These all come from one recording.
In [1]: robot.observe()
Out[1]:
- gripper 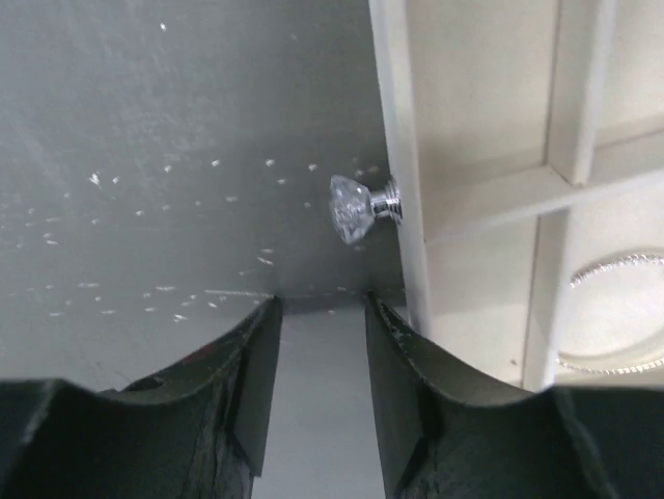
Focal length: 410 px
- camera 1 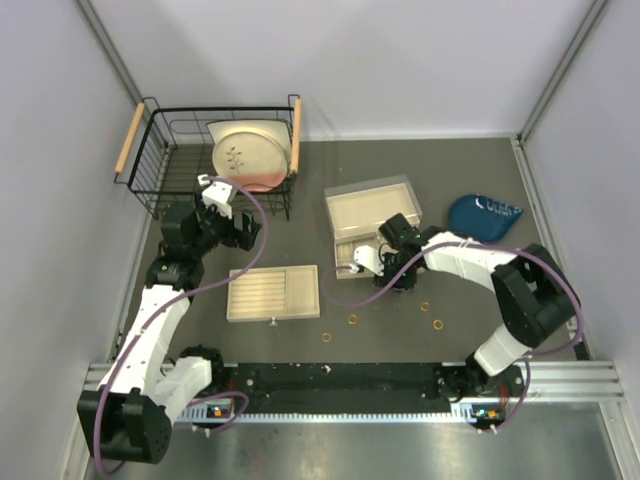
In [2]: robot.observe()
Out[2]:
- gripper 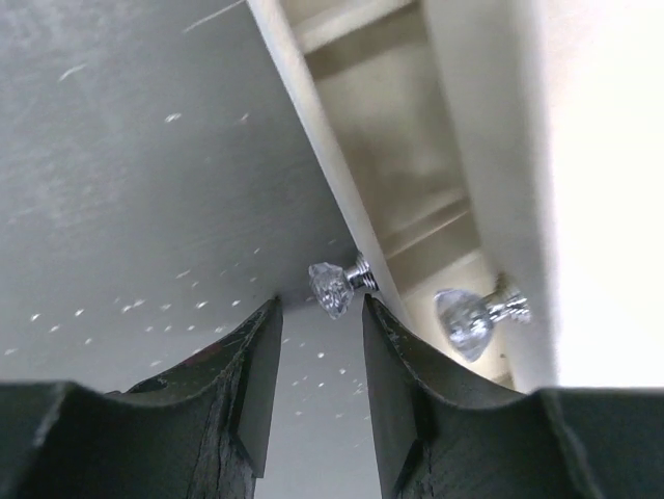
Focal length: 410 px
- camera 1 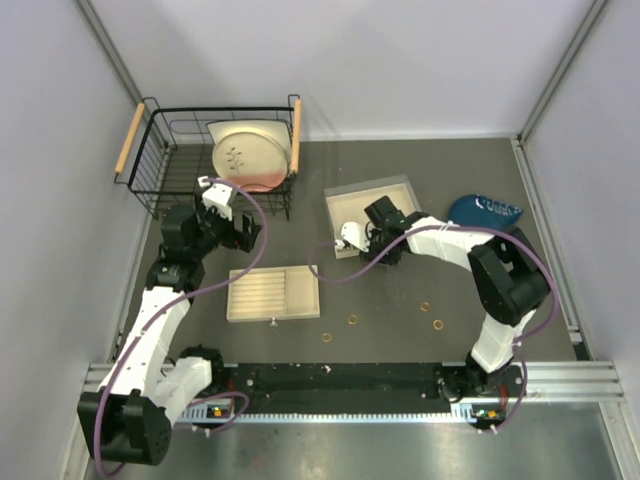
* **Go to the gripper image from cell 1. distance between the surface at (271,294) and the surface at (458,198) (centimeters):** 7
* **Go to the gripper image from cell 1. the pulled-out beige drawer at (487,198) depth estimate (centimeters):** 12
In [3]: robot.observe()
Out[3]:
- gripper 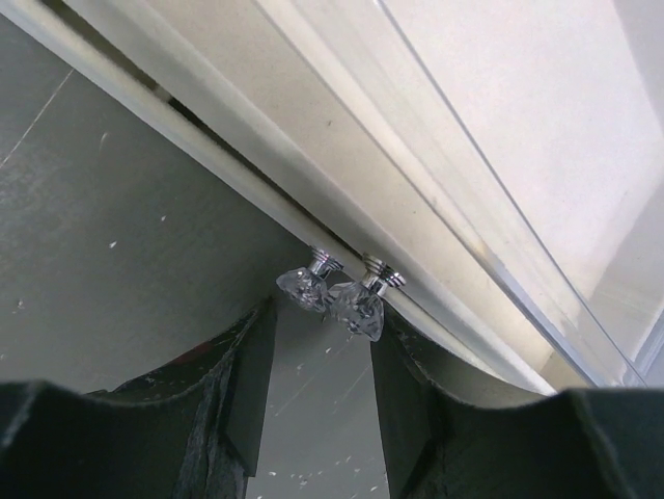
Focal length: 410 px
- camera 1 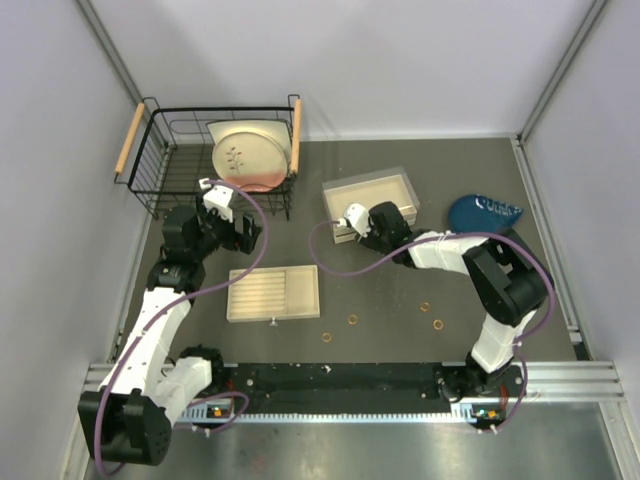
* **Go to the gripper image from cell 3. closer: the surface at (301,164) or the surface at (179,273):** surface at (301,164)
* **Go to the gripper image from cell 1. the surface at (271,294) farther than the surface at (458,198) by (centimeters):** 3
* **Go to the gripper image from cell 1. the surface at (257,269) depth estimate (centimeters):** 14
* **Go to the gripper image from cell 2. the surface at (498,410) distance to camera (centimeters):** 4
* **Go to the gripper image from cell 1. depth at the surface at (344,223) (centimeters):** 12
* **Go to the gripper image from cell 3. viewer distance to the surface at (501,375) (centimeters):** 15
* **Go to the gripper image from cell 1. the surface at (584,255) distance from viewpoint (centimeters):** 14
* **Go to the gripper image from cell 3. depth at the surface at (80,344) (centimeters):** 12
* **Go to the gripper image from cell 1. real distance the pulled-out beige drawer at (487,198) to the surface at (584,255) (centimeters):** 5
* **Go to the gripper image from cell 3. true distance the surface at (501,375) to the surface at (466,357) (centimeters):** 2
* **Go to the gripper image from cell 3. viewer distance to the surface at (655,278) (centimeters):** 16
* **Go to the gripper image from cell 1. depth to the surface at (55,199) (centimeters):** 12
